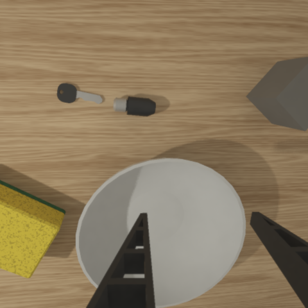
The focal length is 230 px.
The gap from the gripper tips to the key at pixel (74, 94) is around 16.3 centimeters.
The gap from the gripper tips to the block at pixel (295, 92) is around 15.2 centimeters.
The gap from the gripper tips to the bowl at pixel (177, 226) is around 14.5 centimeters.
